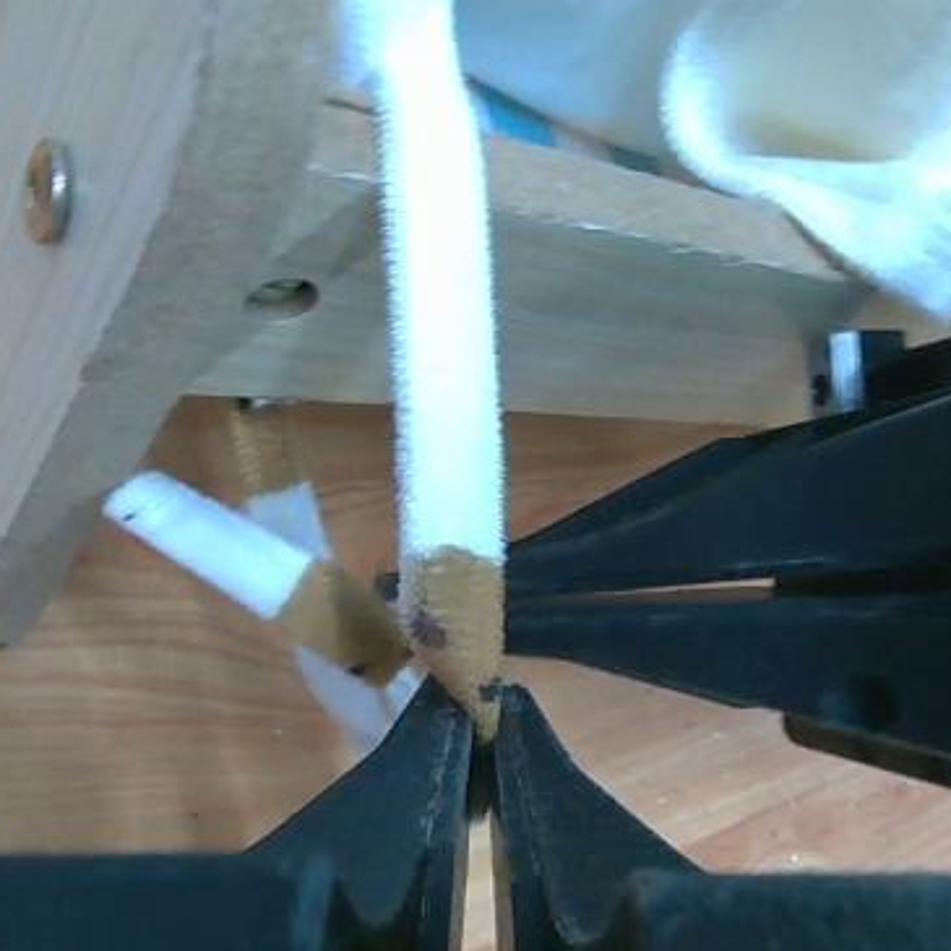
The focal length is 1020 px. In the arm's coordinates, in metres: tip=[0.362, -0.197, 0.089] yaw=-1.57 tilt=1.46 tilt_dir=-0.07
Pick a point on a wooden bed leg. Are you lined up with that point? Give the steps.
Wooden bed leg: pixel (165, 56)
Going straight down, the gripper lands at: (273, 835)
Offset right in the image ≈ -0.070 m
Offset up in the image ≈ 0.027 m
Image right, in the arm's axes = (cos(yaw), sin(yaw)) = (cos(-1.57), sin(-1.57)) = (0.001, -1.000)
Image up, in the arm's axes = (-sin(yaw), cos(yaw)) = (1.000, 0.001)
Move = offset right · image right + offset up · image up = -0.070 · (0.001, -1.000) + 0.027 · (1.000, 0.001) = (0.027, 0.070) m
New position = tip + move = (0.362, -0.197) + (0.027, 0.070) = (0.389, -0.127) m
Distance to move = √(0.027² + 0.070²) = 0.075 m
Lined up (within 0.02 m)? 0.075 ≥ 0.02, so no
